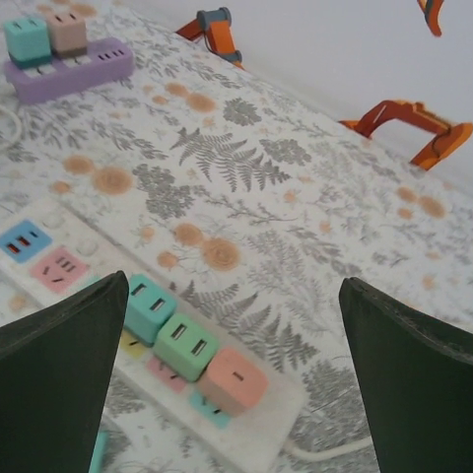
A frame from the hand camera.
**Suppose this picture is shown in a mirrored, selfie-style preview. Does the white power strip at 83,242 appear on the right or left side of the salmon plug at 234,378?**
right

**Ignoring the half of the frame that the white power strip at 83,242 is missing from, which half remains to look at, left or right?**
left

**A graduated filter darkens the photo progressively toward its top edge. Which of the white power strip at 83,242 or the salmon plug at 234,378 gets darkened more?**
the white power strip

